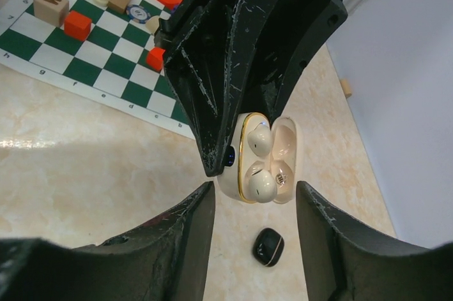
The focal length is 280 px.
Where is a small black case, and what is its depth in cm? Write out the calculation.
Position in the image: (268, 250)
Edge pixels: (260, 262), (276, 231)
Apparent span = √((276 - 260)² + (262 - 231)²) = 35 px
Real span ≈ 5.0 cm
Depth = focal length × real span / apparent span = 280 × 5.0 / 35 = 40.0 cm
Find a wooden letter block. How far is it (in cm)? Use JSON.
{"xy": [53, 10], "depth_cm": 36.7}
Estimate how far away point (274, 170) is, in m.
0.166
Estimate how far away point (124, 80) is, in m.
0.412
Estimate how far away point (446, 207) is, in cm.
57.8
